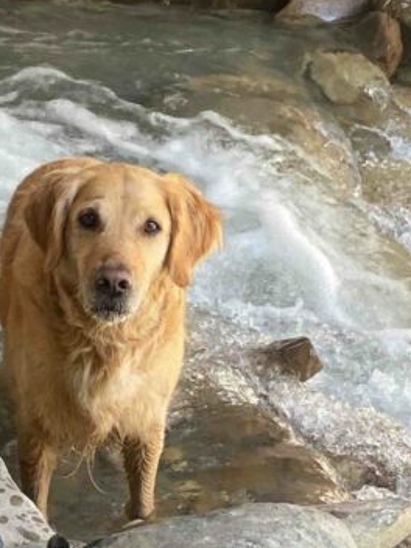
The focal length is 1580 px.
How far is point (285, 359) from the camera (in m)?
5.81
